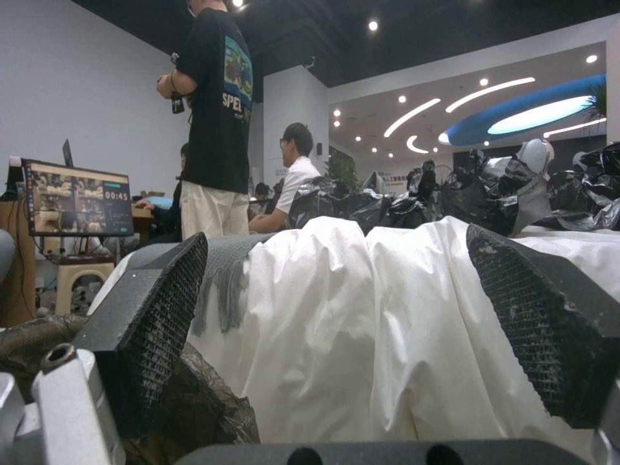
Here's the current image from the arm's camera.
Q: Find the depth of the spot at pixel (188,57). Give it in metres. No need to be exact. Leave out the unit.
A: 1.2
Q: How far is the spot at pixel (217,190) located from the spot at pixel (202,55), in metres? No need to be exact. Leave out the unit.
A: 0.4
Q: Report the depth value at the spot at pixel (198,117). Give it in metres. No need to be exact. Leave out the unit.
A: 1.2
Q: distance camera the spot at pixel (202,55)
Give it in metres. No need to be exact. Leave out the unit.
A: 1.2
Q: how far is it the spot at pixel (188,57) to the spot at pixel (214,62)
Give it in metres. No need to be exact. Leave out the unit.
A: 0.1
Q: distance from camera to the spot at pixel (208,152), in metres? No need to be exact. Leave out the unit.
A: 1.2
